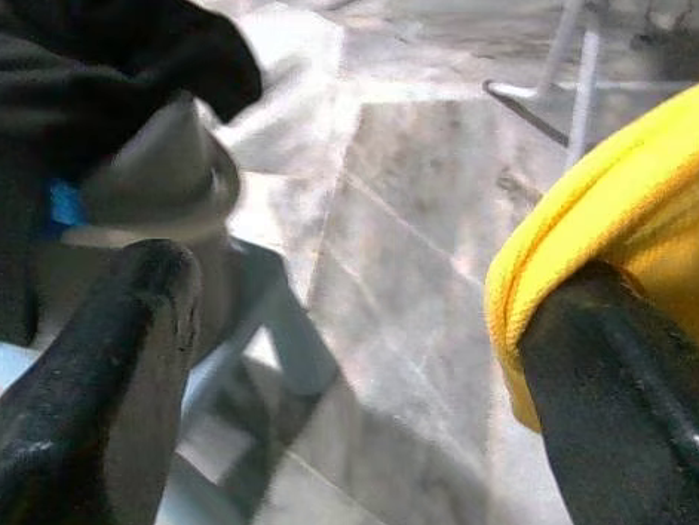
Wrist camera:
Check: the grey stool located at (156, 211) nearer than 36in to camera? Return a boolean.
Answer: True
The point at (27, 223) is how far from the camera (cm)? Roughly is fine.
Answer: About 35cm.
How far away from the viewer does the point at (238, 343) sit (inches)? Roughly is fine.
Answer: About 25in.
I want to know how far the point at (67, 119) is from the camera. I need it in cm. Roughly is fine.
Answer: About 37cm.
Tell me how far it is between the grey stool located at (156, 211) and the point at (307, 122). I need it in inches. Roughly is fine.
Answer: About 32in.
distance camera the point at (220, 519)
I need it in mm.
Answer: About 700mm.
